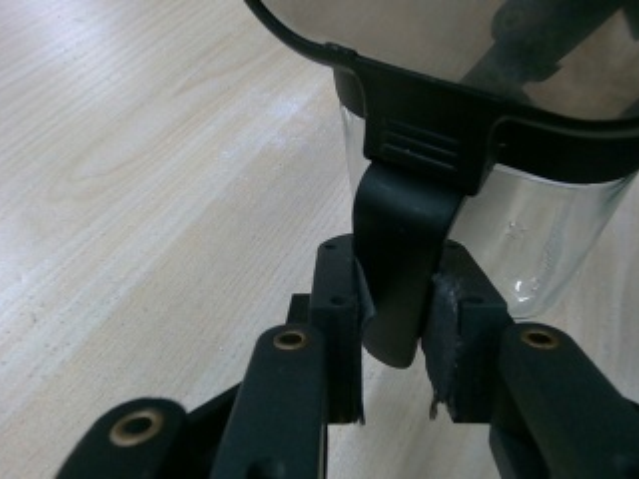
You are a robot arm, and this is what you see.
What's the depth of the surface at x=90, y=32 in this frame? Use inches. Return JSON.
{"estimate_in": 11.5}
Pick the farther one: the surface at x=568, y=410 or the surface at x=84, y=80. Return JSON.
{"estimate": "surface at x=84, y=80"}
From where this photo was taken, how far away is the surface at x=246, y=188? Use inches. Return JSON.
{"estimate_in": 7.4}
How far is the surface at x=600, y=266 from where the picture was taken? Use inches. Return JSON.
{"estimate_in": 5.8}
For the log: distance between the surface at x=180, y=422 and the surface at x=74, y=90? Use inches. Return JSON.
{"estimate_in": 9.9}
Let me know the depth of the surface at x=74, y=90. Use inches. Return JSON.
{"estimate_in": 9.9}
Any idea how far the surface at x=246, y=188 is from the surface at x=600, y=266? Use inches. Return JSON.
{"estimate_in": 5.6}
